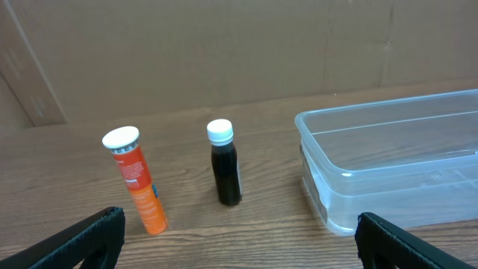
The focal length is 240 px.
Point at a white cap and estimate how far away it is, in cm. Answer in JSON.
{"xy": [219, 126], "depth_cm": 28.0}
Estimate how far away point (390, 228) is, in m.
0.077
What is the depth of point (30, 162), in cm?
47.4
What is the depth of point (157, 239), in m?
0.286
